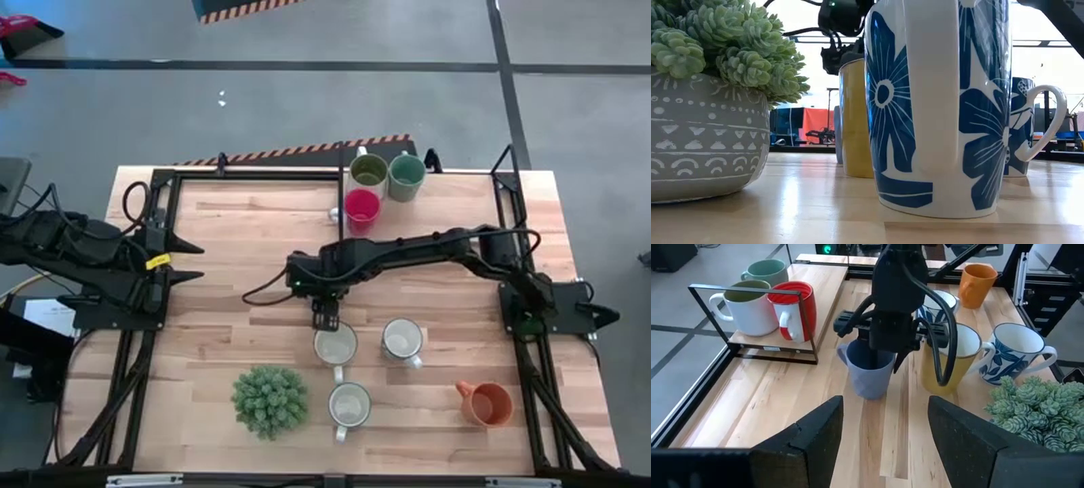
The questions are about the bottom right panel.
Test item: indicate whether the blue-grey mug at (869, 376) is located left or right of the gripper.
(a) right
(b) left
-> (b) left
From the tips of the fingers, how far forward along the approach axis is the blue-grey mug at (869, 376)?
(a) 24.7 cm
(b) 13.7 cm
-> (a) 24.7 cm
